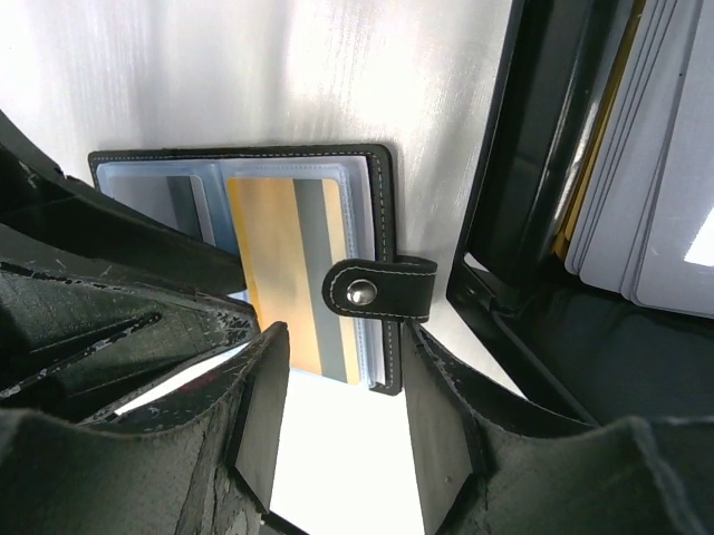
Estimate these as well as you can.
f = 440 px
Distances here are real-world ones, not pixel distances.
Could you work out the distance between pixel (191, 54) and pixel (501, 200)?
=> about 14.0 centimetres
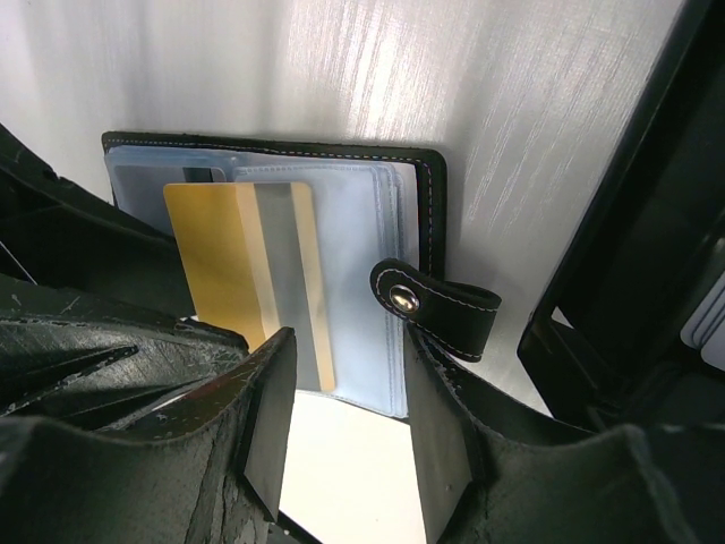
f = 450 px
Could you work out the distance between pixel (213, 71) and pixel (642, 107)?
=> about 13.1 centimetres
